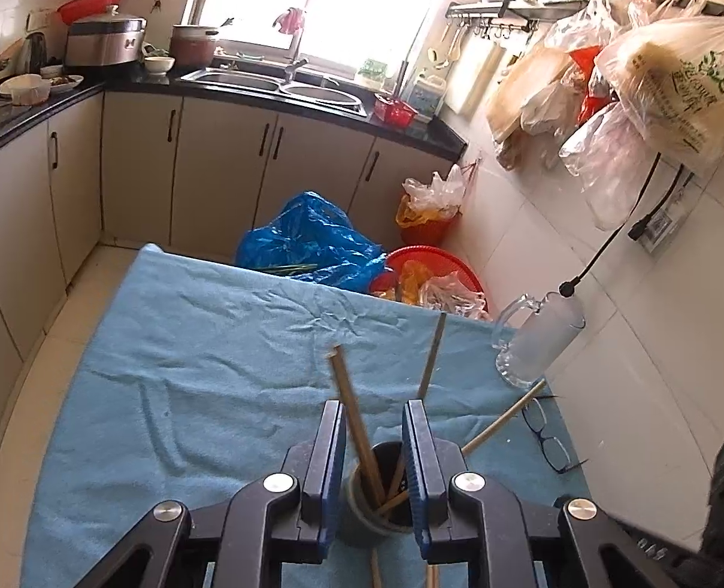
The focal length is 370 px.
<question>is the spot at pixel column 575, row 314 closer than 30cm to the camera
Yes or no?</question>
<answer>No</answer>
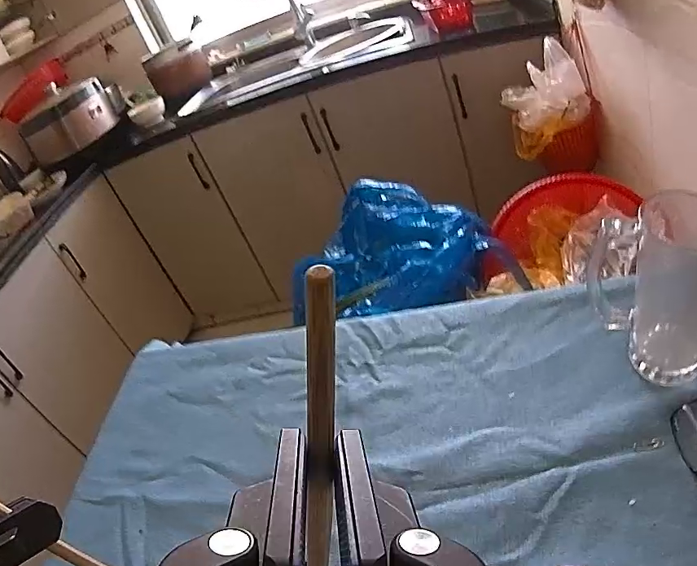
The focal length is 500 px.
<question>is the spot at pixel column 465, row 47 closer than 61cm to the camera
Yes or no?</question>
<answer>No</answer>
